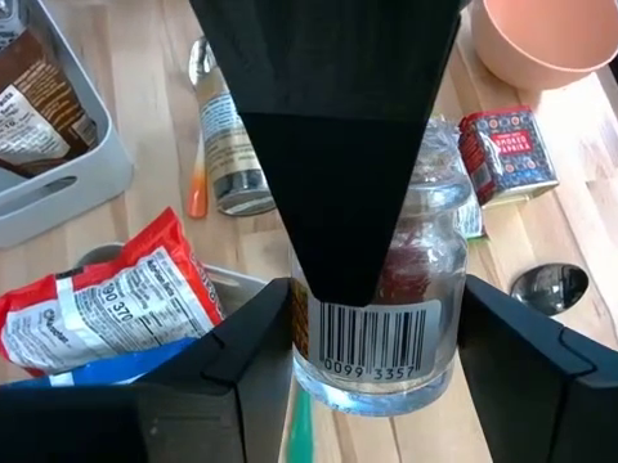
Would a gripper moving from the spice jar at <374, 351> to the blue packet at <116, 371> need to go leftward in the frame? Yes
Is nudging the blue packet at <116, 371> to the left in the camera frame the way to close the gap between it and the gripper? No
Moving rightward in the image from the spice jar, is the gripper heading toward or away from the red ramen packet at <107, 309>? Away from
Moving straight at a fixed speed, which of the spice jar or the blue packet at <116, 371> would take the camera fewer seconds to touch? The spice jar
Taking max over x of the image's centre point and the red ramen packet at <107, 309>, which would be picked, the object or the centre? The centre
